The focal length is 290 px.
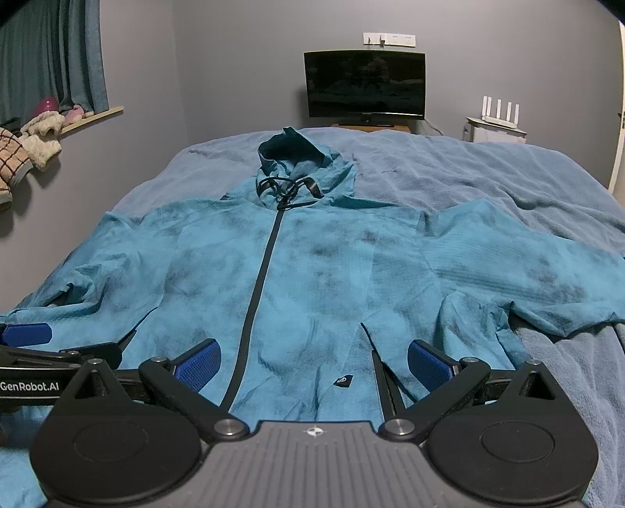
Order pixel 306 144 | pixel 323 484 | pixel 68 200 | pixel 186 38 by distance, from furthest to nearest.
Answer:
pixel 186 38 > pixel 68 200 > pixel 306 144 > pixel 323 484

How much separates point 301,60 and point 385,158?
1582 millimetres

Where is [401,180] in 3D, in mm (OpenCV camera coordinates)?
(225, -235, 682)

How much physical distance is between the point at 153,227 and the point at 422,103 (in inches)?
70.01

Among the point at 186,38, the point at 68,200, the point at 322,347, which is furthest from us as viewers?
the point at 186,38

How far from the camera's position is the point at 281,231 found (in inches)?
21.42

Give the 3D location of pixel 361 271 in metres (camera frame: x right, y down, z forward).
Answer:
(0.076, -0.004, 0.445)

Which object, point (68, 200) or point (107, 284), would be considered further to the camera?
point (68, 200)

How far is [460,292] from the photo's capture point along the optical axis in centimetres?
35.2

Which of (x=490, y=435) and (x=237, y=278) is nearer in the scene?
(x=490, y=435)

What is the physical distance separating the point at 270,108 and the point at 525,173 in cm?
190.9

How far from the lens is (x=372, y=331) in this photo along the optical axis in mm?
345

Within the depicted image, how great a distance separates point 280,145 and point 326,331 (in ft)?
1.887

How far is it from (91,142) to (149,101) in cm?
64.8

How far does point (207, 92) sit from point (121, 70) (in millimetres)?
809

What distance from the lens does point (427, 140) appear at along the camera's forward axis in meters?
0.966

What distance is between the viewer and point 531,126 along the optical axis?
1.490m

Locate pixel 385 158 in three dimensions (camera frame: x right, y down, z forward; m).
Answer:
(0.215, -0.334, 0.783)

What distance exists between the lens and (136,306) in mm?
401

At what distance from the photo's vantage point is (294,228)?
547 mm

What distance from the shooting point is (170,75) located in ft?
6.060

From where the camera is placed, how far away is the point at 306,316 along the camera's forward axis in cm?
38.6

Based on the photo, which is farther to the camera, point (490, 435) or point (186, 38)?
point (186, 38)
